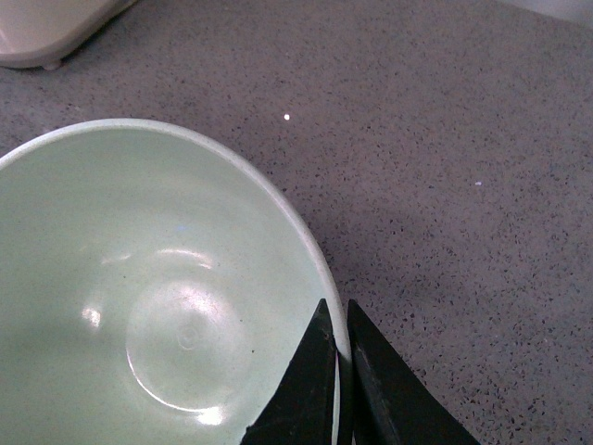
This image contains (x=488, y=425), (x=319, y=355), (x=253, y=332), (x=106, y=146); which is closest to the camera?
(x=319, y=355)

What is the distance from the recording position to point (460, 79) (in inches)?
12.03

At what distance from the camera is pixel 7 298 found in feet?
0.42

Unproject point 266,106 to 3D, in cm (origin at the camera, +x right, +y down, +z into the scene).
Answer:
(-2.3, -9.2, 28.0)

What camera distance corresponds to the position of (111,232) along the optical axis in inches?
5.45

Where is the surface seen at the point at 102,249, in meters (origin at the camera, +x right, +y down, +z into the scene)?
(-0.074, 0.009, 0.140)

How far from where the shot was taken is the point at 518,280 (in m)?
0.23

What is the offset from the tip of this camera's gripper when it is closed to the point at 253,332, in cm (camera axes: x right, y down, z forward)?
(-2.4, 1.7, 3.7)

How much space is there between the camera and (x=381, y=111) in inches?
11.18

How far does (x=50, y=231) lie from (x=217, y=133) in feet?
0.51

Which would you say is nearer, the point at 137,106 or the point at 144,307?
the point at 144,307

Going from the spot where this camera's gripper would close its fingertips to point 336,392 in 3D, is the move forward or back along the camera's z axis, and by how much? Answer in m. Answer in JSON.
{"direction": "back", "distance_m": 0.018}

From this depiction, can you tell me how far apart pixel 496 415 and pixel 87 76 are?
354 millimetres

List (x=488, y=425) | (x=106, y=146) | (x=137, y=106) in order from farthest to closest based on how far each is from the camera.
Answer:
(x=137, y=106) > (x=488, y=425) > (x=106, y=146)

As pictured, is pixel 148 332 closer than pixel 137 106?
Yes

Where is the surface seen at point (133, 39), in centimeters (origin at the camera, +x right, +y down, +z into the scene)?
(-13.5, -15.5, 30.3)

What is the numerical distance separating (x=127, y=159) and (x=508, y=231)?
9.17 inches

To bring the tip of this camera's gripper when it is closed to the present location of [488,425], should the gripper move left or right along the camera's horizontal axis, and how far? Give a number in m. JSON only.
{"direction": "right", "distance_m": 0.092}

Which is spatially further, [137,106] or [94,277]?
[137,106]

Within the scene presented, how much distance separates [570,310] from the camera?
221 mm

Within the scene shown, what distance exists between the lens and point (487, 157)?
10.64 inches

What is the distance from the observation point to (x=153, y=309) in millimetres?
145

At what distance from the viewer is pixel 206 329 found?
5.59 inches

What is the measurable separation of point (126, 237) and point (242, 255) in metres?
0.05

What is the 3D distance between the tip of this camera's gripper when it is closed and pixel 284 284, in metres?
0.03

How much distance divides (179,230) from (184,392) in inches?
2.45

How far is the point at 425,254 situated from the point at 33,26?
29.8cm
